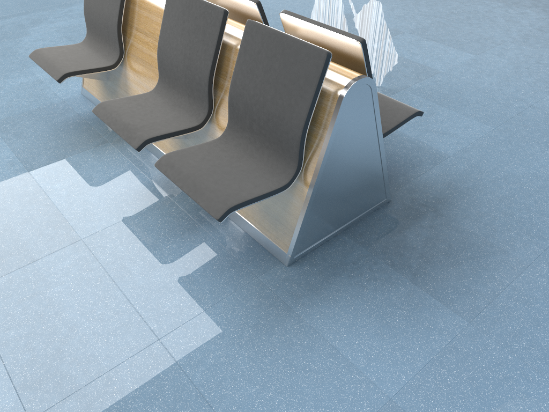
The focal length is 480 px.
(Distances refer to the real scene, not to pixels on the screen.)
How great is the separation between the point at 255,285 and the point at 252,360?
0.37m

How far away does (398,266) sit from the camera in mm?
2137

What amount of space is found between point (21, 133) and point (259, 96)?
6.09 feet

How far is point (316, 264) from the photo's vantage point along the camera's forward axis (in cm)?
215

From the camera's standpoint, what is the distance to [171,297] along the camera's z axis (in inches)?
79.0

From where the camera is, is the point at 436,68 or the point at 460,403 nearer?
the point at 460,403

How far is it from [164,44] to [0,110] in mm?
1538

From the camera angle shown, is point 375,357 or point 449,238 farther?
point 449,238

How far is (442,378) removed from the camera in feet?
5.62

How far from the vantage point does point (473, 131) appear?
9.99 feet

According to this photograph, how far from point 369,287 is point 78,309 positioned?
4.02 ft

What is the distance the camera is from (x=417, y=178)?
2.66m

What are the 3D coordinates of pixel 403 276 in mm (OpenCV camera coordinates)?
(570, 310, 2093)

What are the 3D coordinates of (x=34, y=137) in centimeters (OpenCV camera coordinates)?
(-152, -43, 301)

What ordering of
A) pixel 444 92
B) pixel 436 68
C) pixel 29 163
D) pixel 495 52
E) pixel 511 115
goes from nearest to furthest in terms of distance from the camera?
pixel 29 163 → pixel 511 115 → pixel 444 92 → pixel 436 68 → pixel 495 52

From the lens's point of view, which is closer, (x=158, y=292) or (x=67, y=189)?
(x=158, y=292)

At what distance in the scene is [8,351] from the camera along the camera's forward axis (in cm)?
181

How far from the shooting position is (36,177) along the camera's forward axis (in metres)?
2.68

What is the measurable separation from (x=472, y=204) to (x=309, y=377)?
134 cm

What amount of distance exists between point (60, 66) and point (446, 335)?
2.56 metres

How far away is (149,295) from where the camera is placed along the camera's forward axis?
6.60ft

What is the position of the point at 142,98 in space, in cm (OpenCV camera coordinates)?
(-71, -58, 257)

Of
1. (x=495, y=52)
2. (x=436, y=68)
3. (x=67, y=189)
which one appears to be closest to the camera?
(x=67, y=189)
